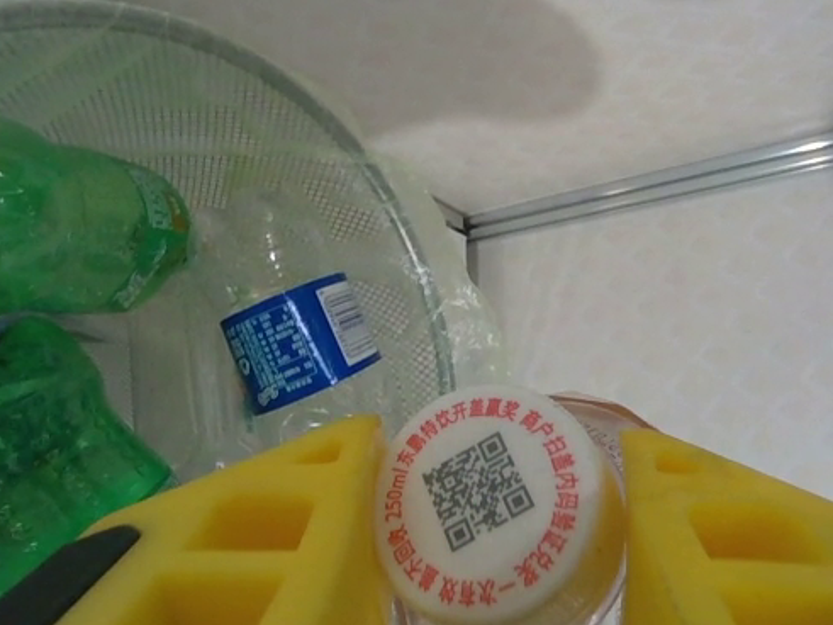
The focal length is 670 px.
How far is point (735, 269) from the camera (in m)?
0.775
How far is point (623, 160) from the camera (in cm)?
78.9
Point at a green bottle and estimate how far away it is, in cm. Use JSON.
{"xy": [65, 228], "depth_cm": 19.9}
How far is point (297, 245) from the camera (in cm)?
28.5
